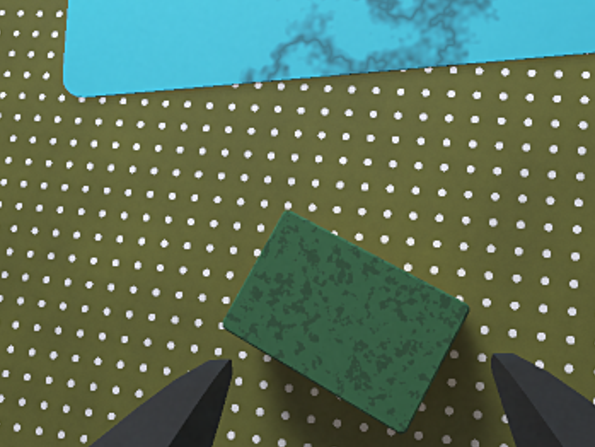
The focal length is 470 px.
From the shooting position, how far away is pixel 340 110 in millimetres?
244

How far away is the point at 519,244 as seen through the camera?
206mm

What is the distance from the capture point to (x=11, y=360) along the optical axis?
0.267m

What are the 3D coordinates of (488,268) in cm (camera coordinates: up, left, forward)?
(-2.1, -8.9, 20.7)

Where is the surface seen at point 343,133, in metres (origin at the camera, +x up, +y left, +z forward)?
(0.045, -0.025, 0.241)

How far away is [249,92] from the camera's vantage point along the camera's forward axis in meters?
0.260

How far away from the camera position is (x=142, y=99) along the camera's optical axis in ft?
0.909

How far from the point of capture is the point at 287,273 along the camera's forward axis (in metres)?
0.197

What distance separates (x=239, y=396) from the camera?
0.751 ft

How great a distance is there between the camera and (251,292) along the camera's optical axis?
0.200m
